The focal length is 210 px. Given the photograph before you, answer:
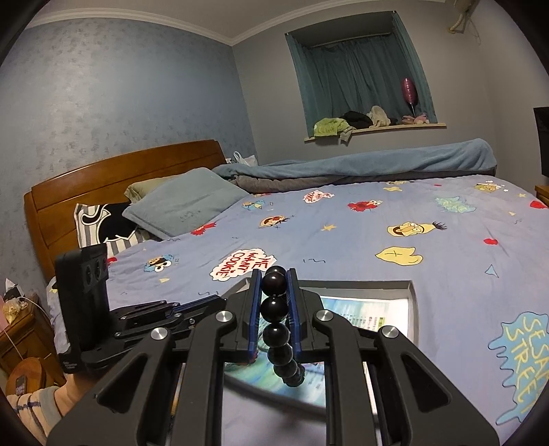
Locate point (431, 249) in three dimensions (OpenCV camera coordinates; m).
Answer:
(0.322, 0.050, 0.334)

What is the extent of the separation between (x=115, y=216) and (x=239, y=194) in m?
0.77

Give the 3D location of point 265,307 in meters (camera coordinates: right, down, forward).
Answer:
(-0.003, 0.042, 0.103)

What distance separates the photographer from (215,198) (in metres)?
1.18

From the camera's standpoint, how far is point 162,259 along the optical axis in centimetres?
64.6

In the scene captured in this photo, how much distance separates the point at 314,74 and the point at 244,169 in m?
1.88

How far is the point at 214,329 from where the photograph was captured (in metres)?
0.07

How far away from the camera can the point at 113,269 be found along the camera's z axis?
2.057 ft

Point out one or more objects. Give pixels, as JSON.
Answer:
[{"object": "large-bead black bracelet", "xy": [277, 310]}]

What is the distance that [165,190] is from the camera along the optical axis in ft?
3.48

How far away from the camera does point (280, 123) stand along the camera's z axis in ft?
7.55

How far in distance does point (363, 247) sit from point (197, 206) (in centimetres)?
85.8

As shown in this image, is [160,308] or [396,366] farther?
[160,308]

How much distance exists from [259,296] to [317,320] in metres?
0.03

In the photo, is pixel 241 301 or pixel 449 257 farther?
pixel 449 257

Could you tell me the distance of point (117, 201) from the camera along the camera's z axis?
104.6cm

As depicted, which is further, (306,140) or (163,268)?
(306,140)

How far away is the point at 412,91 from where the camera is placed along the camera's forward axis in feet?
5.66
